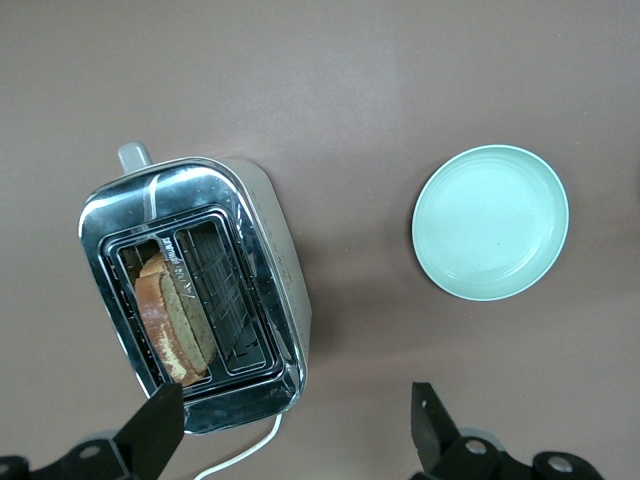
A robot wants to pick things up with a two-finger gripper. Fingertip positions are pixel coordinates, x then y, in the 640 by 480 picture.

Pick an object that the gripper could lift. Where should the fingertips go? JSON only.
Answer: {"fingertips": [[143, 338], [210, 317]]}

